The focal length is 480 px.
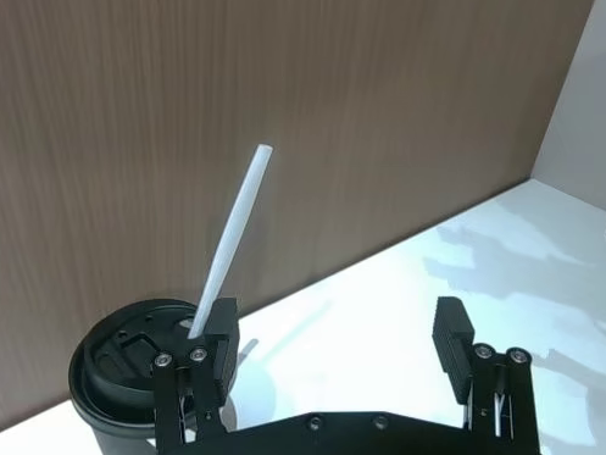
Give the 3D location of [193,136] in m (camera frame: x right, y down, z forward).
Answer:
(-0.071, -0.059, 0.313)

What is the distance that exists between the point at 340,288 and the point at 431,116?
19.4 cm

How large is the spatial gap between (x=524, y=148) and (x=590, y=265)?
19.9 centimetres

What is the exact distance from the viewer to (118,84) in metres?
0.27

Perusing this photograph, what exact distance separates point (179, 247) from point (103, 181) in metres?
0.08

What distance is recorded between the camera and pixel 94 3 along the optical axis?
0.790 ft

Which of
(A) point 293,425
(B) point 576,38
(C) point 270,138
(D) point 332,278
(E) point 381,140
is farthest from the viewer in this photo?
(B) point 576,38

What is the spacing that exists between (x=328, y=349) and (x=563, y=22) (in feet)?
1.60

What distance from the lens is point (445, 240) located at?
0.56 metres

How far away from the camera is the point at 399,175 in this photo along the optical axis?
49.0cm

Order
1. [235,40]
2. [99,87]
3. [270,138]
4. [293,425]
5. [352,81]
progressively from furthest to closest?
[352,81] → [270,138] → [235,40] → [99,87] → [293,425]

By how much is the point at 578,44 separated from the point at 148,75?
59.6cm

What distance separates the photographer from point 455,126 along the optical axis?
516 millimetres

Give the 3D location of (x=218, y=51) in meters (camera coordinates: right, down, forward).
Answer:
(-0.052, -0.108, 0.296)

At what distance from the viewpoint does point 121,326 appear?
10.80 inches

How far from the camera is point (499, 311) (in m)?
0.47

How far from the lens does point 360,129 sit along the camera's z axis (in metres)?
0.42

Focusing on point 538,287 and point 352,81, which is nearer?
point 352,81

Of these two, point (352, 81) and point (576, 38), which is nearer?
point (352, 81)

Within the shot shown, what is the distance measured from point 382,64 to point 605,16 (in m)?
0.40

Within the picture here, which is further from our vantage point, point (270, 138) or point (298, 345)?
point (298, 345)

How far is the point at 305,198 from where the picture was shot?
41.2 cm

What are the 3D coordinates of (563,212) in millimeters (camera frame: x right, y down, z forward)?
(361, -20, 648)
